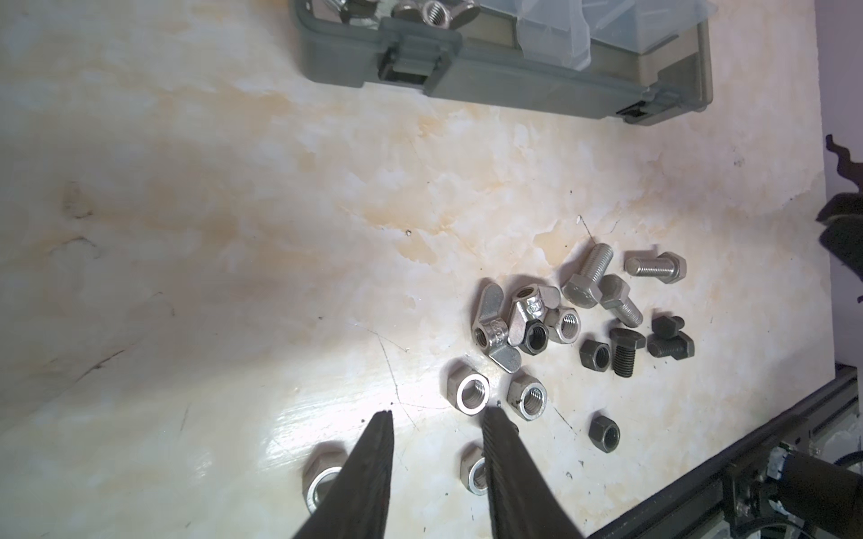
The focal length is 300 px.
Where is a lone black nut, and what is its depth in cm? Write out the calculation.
Position in the image: (605, 434)
Opposite edges: (590, 425), (618, 442)
Span in the image = √((618 - 590)² + (442 - 425)²) = 33 px
True span ≈ 2.4 cm
Distance from the camera = focal length × true span / span in the image = 300 × 2.4 / 33 = 21.8 cm
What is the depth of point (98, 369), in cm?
12.5
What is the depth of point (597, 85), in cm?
18.4
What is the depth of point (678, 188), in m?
0.30
